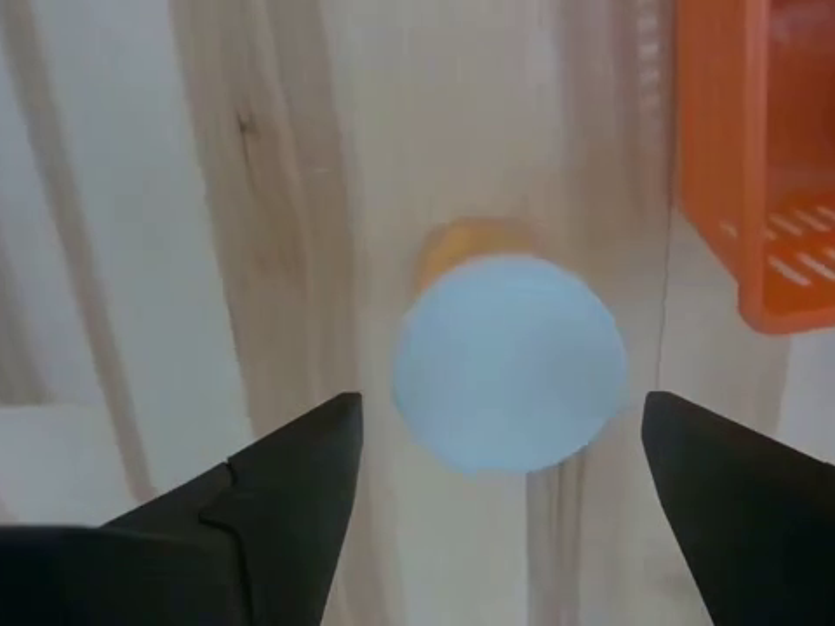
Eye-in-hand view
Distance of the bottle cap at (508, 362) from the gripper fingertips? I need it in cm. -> About 1.1 cm from the bottle cap at (508, 362).
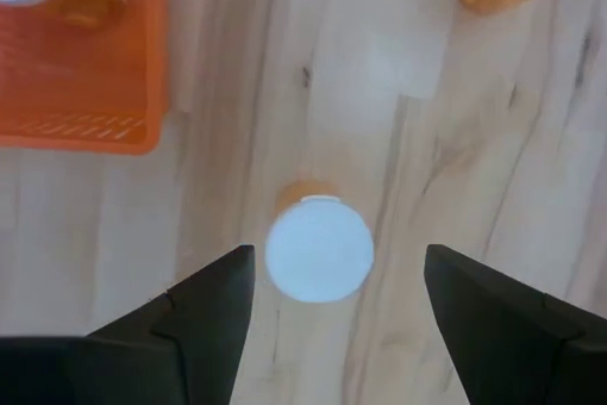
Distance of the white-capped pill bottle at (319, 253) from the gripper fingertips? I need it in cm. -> About 4.9 cm from the white-capped pill bottle at (319, 253).
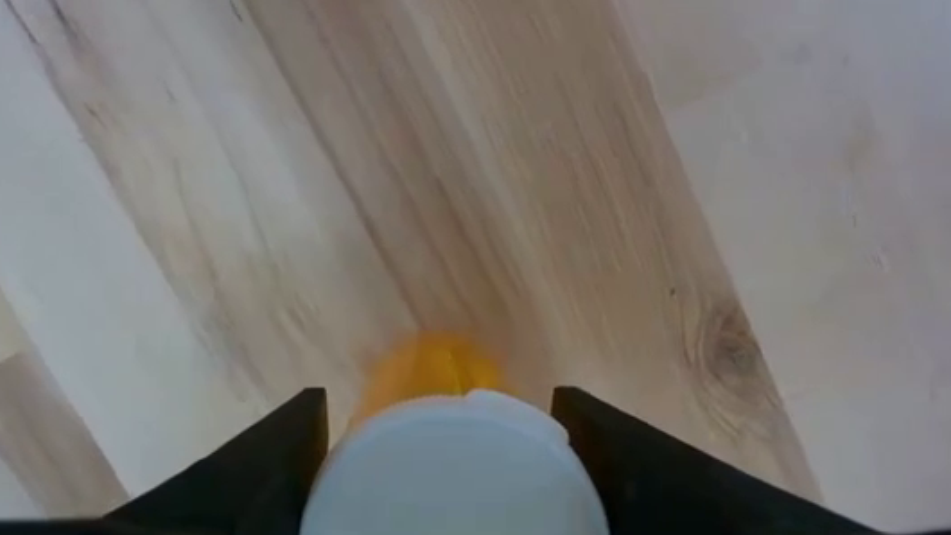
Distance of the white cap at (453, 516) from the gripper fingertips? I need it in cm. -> About 2.9 cm from the white cap at (453, 516).
